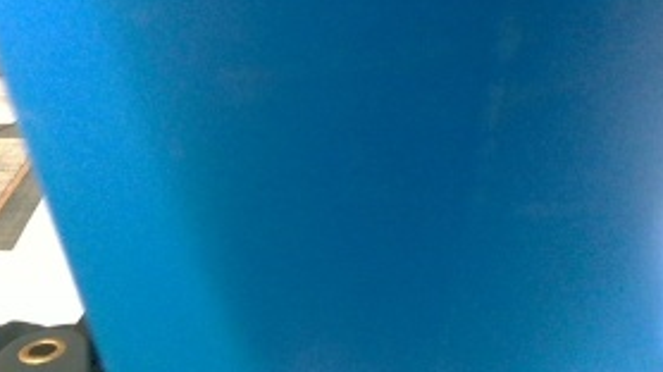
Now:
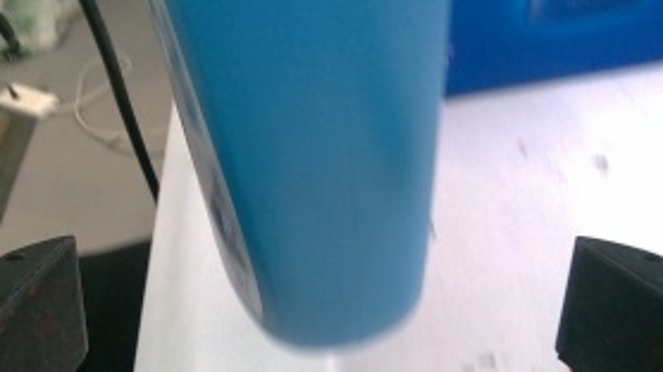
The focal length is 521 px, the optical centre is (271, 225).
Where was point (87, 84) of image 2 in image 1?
hidden
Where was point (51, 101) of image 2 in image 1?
hidden
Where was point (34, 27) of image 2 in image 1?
hidden
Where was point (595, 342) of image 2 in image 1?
on the gripper
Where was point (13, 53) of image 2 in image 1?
hidden
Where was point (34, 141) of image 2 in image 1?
hidden
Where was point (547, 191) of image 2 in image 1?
hidden
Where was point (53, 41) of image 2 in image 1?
hidden
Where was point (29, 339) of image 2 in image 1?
on the gripper
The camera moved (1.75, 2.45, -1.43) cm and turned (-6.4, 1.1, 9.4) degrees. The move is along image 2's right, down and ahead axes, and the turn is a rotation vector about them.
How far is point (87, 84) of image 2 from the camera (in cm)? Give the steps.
Same point in image 1: hidden, so can't triangulate
Depth by eye ≈ 178.3 cm
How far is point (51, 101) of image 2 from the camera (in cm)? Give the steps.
Same point in image 1: hidden, so can't triangulate
Depth by eye ≈ 174.2 cm
